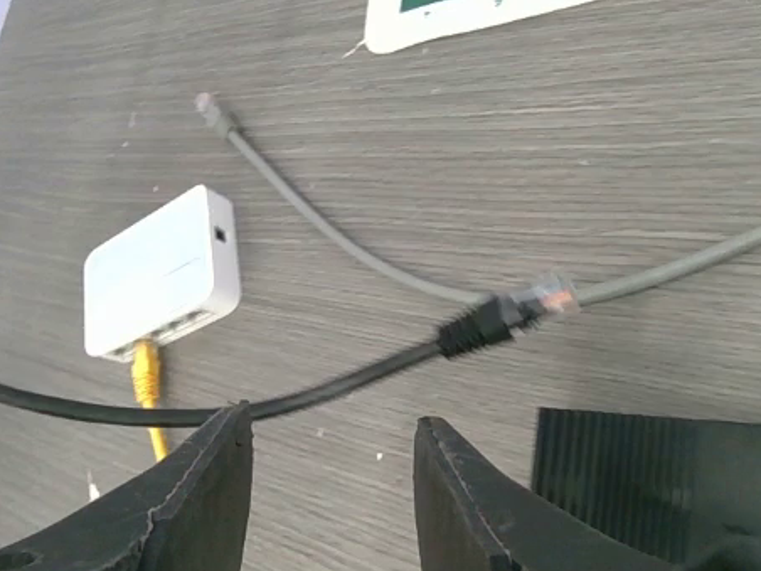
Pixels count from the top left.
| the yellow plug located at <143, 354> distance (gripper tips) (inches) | 10.8 |
